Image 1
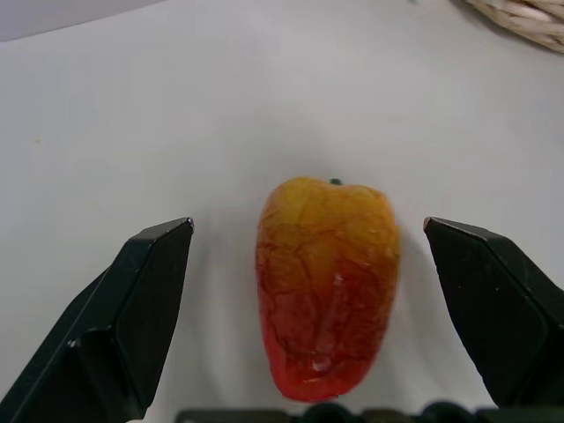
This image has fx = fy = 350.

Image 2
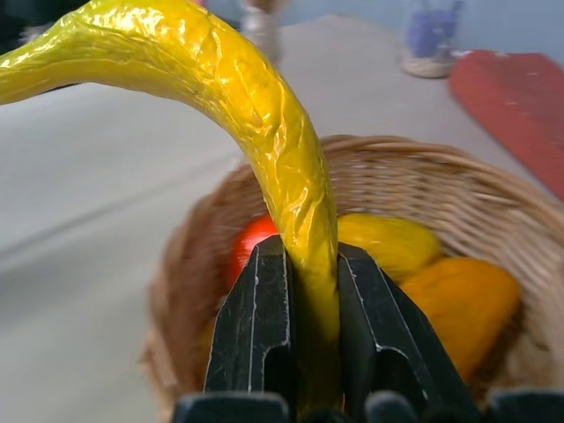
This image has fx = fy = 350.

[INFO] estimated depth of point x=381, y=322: 62 mm
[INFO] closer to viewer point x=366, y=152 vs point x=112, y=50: point x=112, y=50
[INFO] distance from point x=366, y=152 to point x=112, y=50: 160 mm
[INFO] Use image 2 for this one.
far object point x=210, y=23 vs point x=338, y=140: point x=338, y=140
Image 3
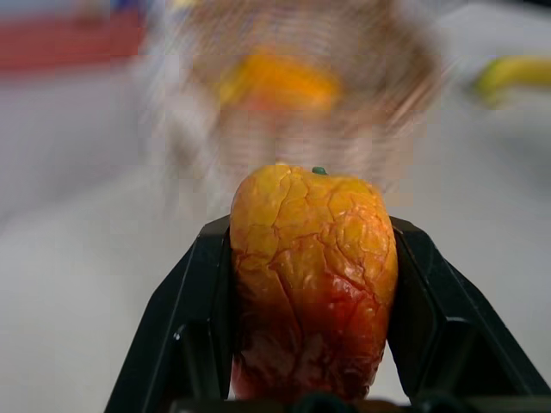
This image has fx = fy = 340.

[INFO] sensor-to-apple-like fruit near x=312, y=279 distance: 67 mm
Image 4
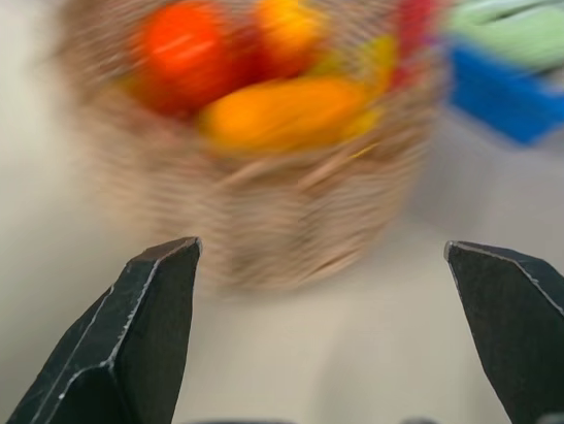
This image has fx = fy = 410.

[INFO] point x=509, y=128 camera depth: 336 mm
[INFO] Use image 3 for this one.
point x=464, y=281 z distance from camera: 66 mm
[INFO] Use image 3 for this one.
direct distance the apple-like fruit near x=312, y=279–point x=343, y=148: 130 mm
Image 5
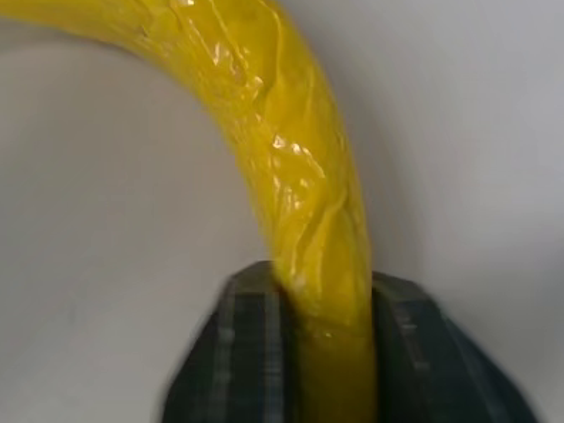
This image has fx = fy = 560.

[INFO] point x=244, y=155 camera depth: 85 mm
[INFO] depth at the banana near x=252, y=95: 82 mm
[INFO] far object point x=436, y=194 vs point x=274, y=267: point x=436, y=194
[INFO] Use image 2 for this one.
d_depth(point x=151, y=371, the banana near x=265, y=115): 40 mm
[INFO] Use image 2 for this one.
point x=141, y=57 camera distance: 93 mm
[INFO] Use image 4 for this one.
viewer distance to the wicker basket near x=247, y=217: 169 mm
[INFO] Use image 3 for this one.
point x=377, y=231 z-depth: 71 mm
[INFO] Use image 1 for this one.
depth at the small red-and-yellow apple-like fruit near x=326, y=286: 92 mm
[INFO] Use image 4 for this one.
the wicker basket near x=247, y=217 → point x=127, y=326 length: 107 mm
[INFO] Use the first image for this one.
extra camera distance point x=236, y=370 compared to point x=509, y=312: 45 mm
